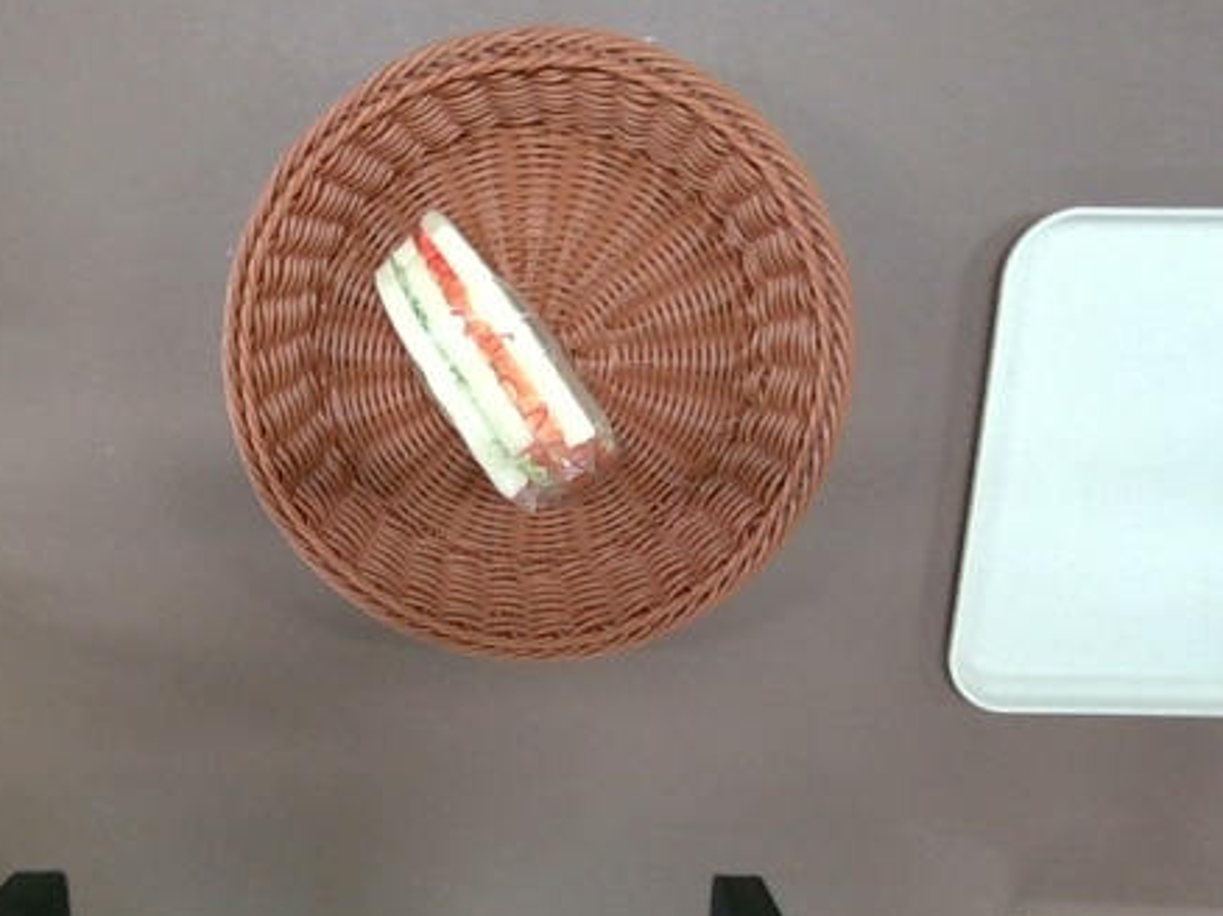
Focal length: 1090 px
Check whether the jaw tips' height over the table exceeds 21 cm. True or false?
True.
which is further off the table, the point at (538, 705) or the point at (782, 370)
point at (782, 370)
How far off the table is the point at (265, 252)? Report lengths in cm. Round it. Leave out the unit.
6
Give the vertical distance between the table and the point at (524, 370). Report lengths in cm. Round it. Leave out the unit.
10
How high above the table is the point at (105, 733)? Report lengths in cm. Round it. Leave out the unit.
0
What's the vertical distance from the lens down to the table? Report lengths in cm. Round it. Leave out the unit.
56
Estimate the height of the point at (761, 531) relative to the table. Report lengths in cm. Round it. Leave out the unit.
5
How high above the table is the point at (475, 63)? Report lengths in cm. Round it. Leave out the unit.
6
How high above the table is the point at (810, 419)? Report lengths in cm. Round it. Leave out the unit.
6
